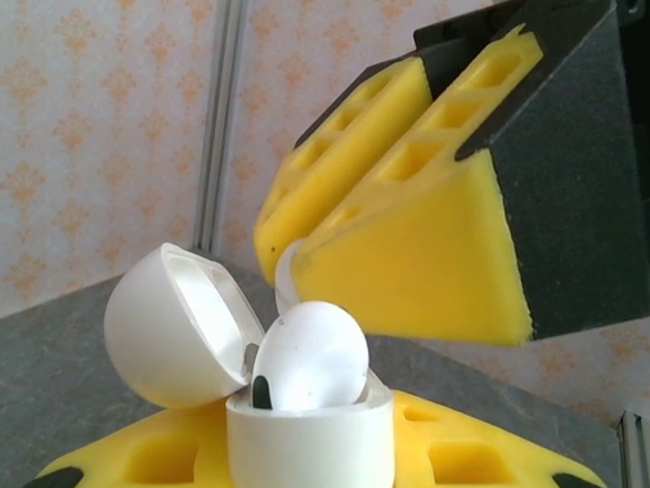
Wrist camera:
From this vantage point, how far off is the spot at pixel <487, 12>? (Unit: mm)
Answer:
125 millimeters
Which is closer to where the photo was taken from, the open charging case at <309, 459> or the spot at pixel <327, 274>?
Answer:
The open charging case at <309, 459>
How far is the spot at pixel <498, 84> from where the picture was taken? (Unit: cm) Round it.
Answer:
10 centimeters
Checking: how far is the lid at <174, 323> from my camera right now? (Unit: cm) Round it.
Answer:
6 centimeters
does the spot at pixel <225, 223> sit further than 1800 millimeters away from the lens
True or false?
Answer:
False
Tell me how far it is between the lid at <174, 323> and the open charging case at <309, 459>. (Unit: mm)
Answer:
22 millimeters
